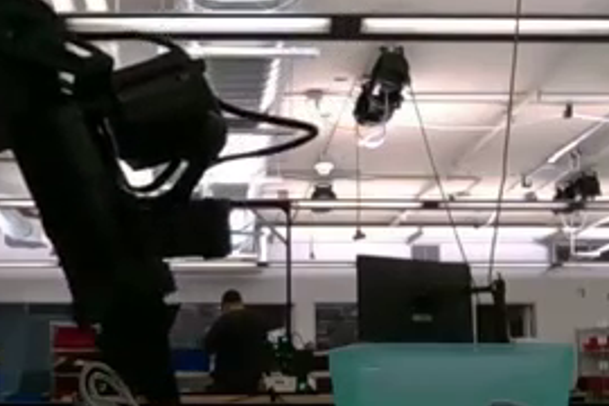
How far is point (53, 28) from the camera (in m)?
0.44
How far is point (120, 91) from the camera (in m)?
0.47
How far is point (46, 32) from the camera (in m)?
0.44
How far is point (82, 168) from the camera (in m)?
0.45
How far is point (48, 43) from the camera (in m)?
0.44
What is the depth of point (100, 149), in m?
0.46
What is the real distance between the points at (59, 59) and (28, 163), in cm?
6.5
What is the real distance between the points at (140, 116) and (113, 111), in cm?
2.0
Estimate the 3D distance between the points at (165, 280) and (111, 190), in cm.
9.6
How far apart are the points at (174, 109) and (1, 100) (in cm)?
11.4
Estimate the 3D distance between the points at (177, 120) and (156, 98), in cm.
1.9
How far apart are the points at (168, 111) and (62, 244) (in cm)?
10.8
